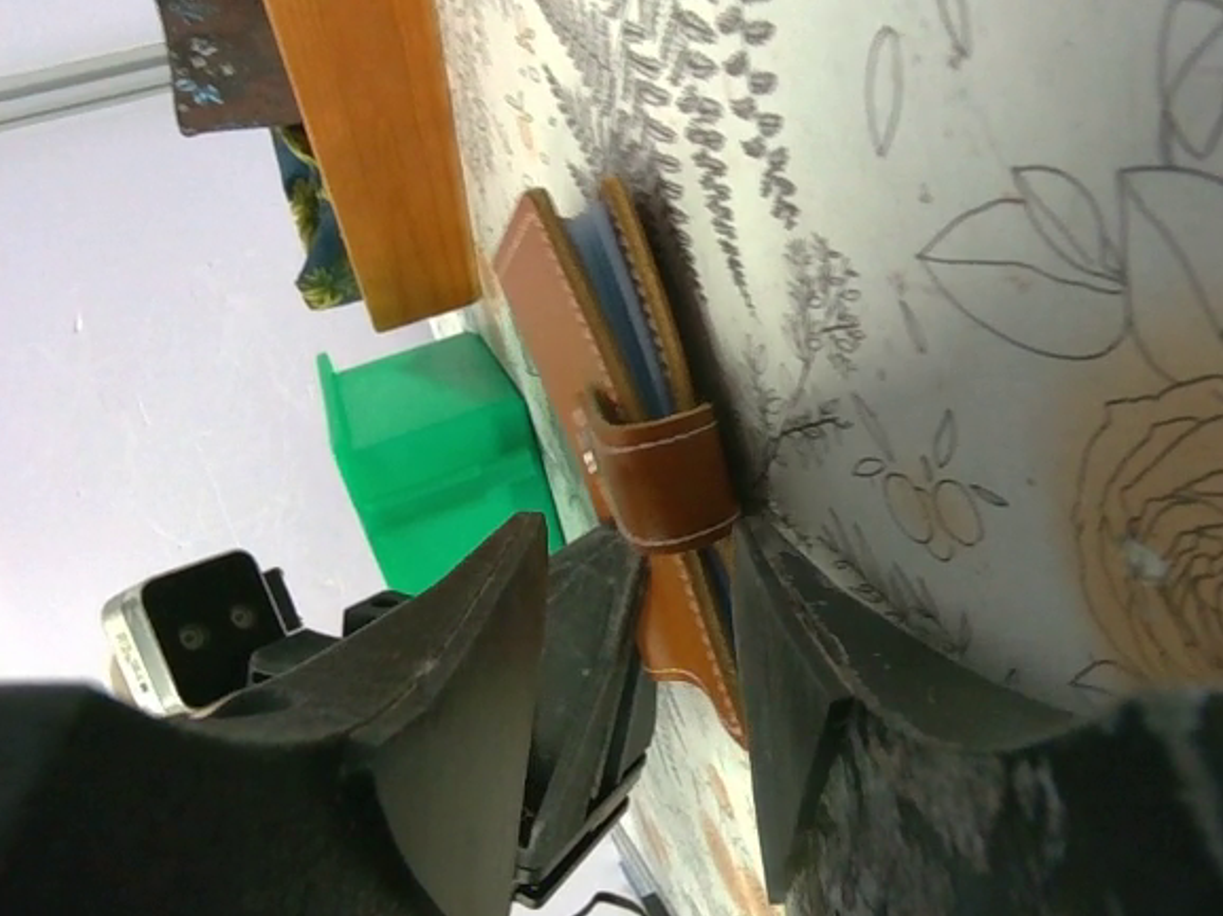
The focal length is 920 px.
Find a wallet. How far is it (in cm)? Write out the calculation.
Pixel: (576, 267)
Edge pixels: (549, 197), (734, 679)
Apparent size = sqrt((734 - 549)^2 + (679 - 197)^2) = 516 px
Physical size ≈ 9.4 cm
Depth = focal length * physical size / apparent size = 920 * 9.4 / 516 = 16.8 cm
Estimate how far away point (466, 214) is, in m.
0.363
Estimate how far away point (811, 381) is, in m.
0.127
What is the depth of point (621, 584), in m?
0.212
